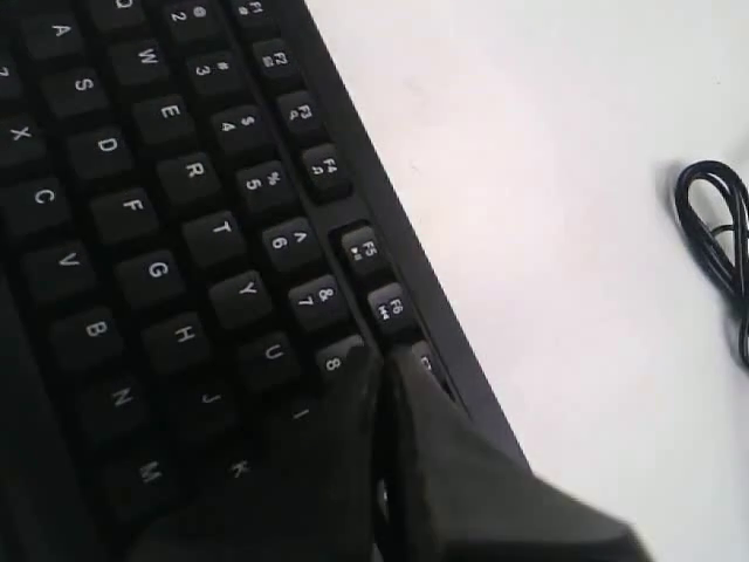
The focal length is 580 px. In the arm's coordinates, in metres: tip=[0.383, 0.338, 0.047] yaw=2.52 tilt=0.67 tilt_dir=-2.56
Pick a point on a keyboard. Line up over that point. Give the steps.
Keyboard: at (208, 239)
Where the gripper would land: (336, 415)
Error right in the image: about -0.037 m
Error up in the image: about 0.047 m
Image right, in the arm's axes = (cos(yaw), sin(yaw)) = (cos(2.52), sin(2.52)) = (-0.813, 0.582)
Image up, in the arm's axes = (-sin(yaw), cos(yaw)) = (-0.582, -0.813)
Move = error right * image right + error up * image up = -0.037 * (-0.813, 0.582) + 0.047 * (-0.582, -0.813) = (0.003, -0.060) m
New position = tip + move = (0.383, 0.338) + (0.003, -0.060) = (0.386, 0.278) m
Length of the move = sqrt(0.003^2 + (-0.060)^2) = 0.060 m
Lined up before the move (within 0.02 m)? 0.060 >= 0.02, so no
